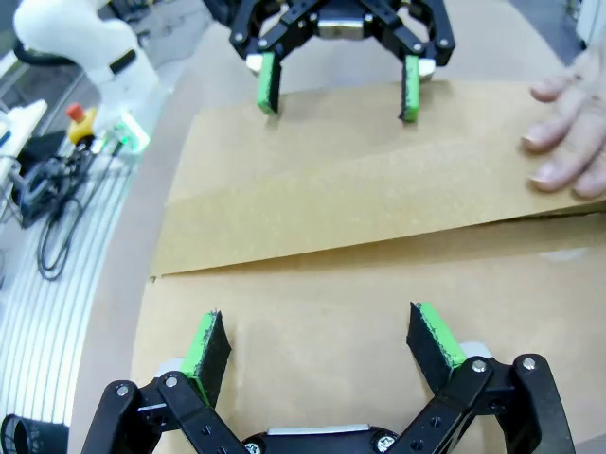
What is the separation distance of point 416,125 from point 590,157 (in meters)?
0.113

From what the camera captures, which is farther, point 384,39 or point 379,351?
point 384,39

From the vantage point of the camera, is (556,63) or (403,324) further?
(556,63)

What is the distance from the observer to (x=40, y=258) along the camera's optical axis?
54.4cm

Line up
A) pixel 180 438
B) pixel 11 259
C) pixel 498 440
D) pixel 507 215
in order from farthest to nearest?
pixel 11 259
pixel 507 215
pixel 180 438
pixel 498 440

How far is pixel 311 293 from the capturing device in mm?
157

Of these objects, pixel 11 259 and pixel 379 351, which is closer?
pixel 379 351

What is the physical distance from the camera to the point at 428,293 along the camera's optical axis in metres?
0.146

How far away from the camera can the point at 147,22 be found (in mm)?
2693

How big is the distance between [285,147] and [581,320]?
0.649 feet

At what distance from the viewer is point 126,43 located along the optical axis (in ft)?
1.514

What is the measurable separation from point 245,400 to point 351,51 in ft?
1.500

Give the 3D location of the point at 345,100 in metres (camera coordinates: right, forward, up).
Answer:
(0.029, 0.230, 0.094)

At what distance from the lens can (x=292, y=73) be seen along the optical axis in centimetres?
43.3

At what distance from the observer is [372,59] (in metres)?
0.420

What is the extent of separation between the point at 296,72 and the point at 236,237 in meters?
0.333

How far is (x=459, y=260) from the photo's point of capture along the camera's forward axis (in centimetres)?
15.9

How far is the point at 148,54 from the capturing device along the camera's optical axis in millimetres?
2243

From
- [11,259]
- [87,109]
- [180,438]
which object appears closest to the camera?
[180,438]

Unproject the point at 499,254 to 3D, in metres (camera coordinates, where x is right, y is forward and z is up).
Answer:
(0.100, 0.156, -0.011)

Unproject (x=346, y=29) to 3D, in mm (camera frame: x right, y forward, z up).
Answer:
(30, 215, 146)

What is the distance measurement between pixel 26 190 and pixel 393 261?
815mm

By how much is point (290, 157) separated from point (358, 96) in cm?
7.1
